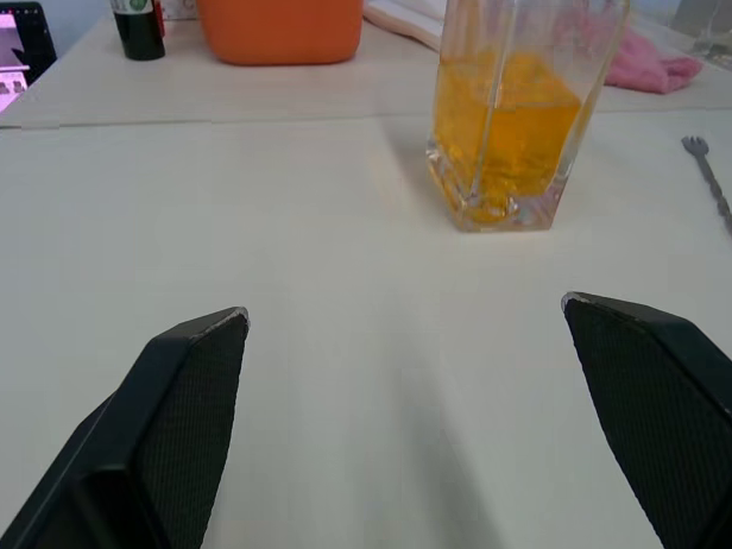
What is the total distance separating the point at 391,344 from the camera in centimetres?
19.6

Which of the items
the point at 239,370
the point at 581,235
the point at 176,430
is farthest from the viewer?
the point at 581,235

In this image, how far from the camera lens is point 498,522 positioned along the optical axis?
0.141m

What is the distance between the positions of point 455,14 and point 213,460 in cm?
24.2

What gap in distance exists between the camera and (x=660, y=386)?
7.1cm

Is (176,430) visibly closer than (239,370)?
Yes

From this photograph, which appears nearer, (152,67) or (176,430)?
(176,430)

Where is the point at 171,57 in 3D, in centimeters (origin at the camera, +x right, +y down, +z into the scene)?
(-20.6, -23.0, 49.0)

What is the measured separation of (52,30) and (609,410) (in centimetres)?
86.4

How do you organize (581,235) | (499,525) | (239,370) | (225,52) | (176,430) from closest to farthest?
(176,430) → (239,370) → (499,525) → (581,235) → (225,52)

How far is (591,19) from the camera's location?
19.7cm

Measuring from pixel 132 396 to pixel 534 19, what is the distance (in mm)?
207

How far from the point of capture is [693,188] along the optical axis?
31.4 centimetres

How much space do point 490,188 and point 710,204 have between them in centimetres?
16.5

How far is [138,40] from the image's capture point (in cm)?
42.8

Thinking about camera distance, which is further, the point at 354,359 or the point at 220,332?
the point at 354,359

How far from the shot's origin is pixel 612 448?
0.084 metres

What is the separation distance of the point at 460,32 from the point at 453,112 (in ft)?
0.129

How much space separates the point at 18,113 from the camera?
367 mm

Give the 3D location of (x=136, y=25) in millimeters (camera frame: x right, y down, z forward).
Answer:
(-210, -227, 420)

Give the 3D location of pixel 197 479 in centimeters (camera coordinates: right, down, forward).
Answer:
(-2.6, 3.1, 7.1)

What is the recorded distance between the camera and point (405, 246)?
25.0cm

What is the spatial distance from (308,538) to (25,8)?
0.804 metres
